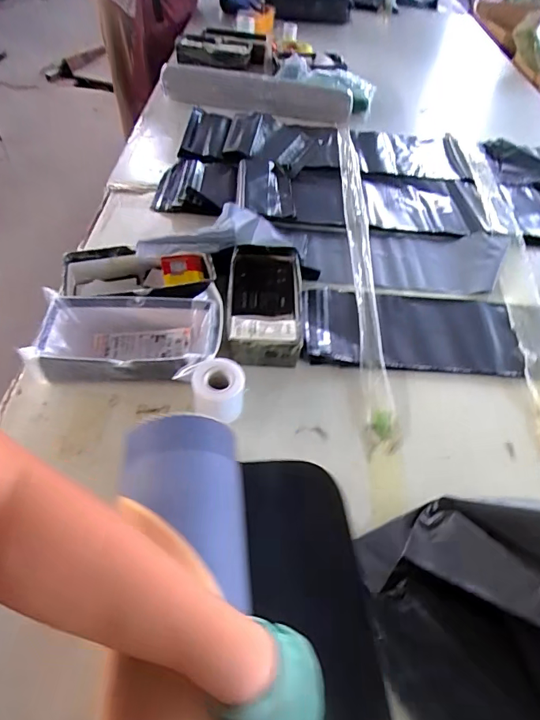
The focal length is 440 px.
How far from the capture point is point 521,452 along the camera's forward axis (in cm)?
59.7

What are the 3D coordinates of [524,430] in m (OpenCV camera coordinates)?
(0.358, 0.098, 0.615)

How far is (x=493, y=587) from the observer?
45.9 cm

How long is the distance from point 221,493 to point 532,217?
0.938 metres

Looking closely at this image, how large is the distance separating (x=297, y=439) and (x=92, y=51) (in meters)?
1.670

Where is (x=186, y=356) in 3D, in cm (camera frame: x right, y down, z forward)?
(-10.8, -0.4, 56.6)

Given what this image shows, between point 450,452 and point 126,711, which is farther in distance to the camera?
point 450,452

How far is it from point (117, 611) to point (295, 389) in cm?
38.9

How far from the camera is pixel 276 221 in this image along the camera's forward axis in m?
0.845

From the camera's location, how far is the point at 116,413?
0.579 m

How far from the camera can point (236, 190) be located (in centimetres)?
90.3

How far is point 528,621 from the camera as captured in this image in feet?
1.422

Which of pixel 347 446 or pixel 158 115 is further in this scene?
pixel 158 115

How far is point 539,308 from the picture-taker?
0.760 metres

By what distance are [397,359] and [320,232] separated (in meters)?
0.318

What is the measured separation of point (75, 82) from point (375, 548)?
6.569 ft

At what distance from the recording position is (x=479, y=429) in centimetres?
61.6

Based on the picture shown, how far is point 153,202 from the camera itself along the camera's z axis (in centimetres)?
83.7

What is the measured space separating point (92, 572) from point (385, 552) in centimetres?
32.3

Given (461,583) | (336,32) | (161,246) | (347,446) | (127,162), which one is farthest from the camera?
(336,32)

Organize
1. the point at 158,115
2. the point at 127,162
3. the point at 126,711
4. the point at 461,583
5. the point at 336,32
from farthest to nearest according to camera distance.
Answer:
the point at 336,32 > the point at 158,115 > the point at 127,162 > the point at 461,583 > the point at 126,711

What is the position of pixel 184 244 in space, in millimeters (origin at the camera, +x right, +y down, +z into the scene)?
(-130, -176, 665)

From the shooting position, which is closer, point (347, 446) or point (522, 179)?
point (347, 446)
